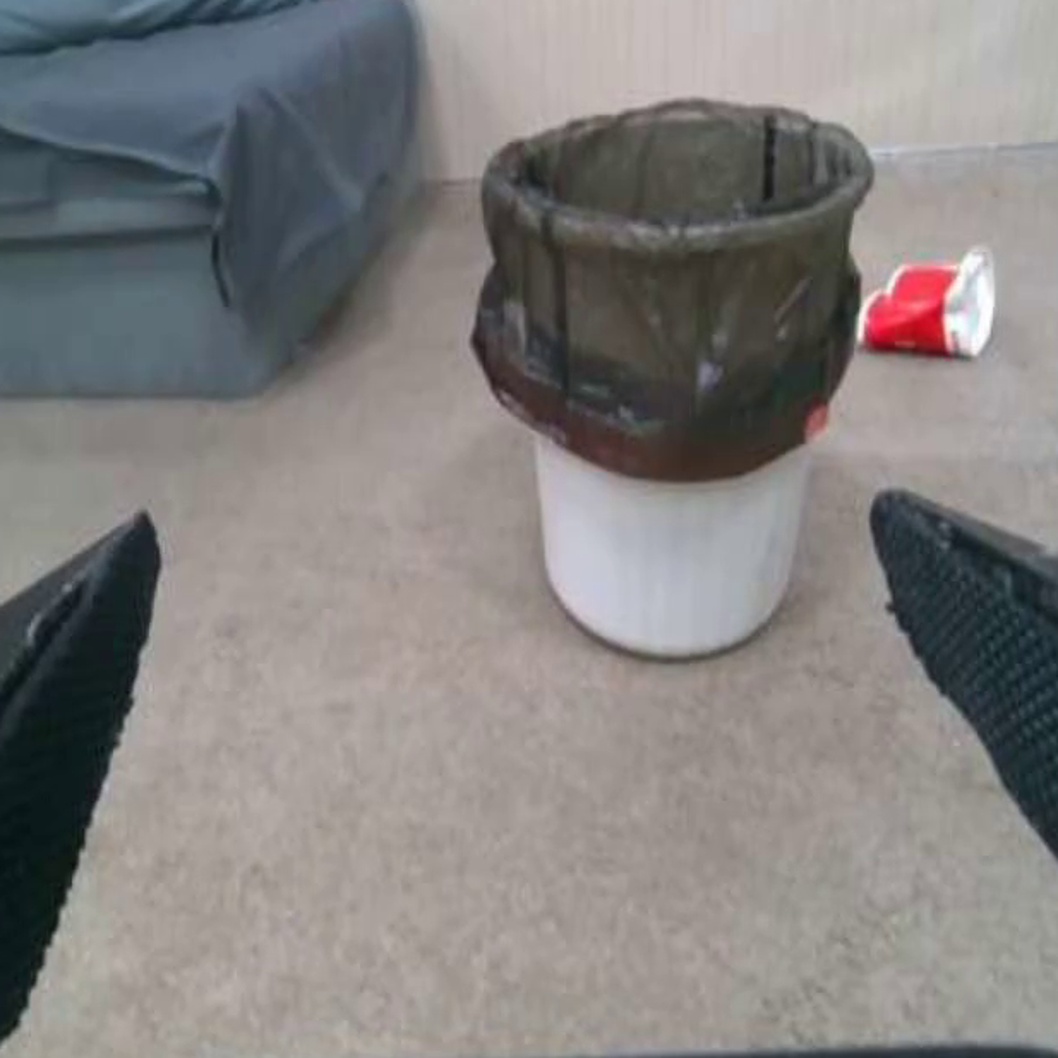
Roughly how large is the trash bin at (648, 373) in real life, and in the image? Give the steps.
Real size: about 25.3 cm
Edges: (477, 355), (832, 394)
Size in the image = sqrt((832 - 477)^2 + (394 - 355)^2) = 357 px
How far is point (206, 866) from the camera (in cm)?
54.7
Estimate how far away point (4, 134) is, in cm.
97.4
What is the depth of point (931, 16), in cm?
143.5
